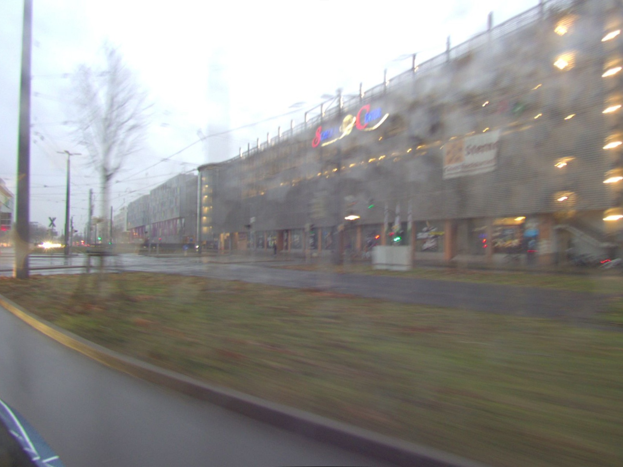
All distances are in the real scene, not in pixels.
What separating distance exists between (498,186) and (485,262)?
775 centimetres

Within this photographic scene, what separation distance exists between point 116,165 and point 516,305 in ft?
34.0

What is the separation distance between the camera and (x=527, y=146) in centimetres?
3599

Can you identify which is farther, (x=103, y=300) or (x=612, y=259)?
(x=612, y=259)

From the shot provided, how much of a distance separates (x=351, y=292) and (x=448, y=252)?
33472 millimetres

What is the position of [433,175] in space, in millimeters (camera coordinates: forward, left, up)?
(45006, -14366, 6574)

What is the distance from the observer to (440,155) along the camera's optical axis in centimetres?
4443

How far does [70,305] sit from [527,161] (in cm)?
3788

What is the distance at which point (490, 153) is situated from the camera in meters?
38.8

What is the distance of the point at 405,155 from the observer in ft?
196

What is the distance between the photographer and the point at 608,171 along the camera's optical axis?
98.3 ft

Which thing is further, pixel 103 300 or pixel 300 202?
pixel 300 202

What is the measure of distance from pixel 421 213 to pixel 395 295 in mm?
36414

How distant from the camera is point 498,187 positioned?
3836 centimetres

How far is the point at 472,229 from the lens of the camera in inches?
1713

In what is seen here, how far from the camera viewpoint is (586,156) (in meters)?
31.3

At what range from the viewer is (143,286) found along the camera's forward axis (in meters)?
14.7

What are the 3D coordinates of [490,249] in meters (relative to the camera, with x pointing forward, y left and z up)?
(39.07, -18.41, -1.63)

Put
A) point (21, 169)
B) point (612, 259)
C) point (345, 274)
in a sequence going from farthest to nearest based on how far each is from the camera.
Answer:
1. point (612, 259)
2. point (345, 274)
3. point (21, 169)

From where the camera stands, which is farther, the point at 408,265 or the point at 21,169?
the point at 408,265

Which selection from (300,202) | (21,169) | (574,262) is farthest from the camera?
(300,202)

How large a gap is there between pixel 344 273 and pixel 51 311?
54.1 feet

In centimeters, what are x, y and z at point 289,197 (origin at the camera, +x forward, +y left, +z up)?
(7438, 413, 659)
